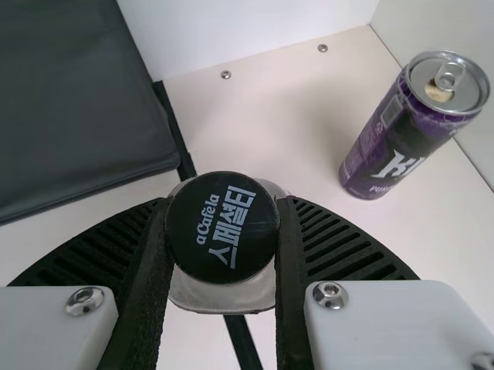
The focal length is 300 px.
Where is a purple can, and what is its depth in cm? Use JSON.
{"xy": [401, 136], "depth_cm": 22.2}
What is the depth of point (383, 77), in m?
0.398
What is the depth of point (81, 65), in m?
0.193
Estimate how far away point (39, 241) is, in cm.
30.2
